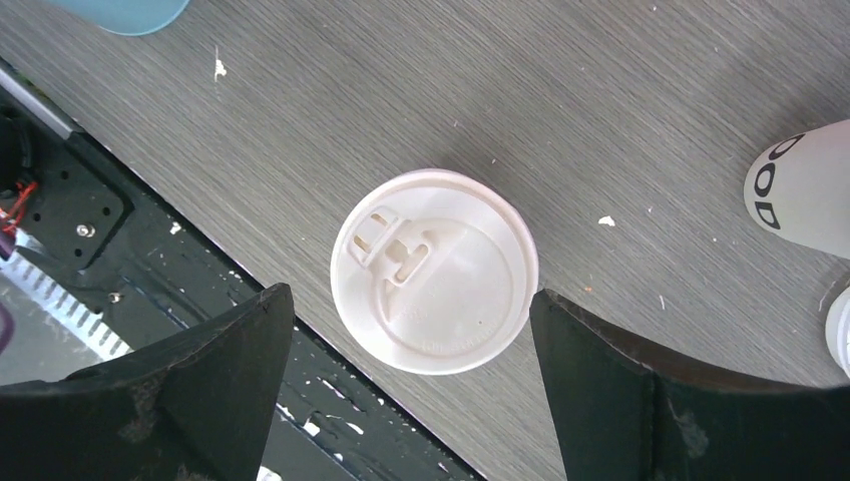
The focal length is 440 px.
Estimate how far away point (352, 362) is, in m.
0.314
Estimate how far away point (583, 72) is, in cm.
27.1
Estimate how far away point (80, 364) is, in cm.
33.7
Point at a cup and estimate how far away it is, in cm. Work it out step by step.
Location: (435, 253)
Edge pixels: (389, 363), (479, 183)
Span in pixels = √((479 − 389)² + (363 − 183)²) = 201 px
Physical span ≈ 8.6 cm
Depth = focal length × physical span / span in pixels = 440 × 8.6 / 201 = 18.8 cm
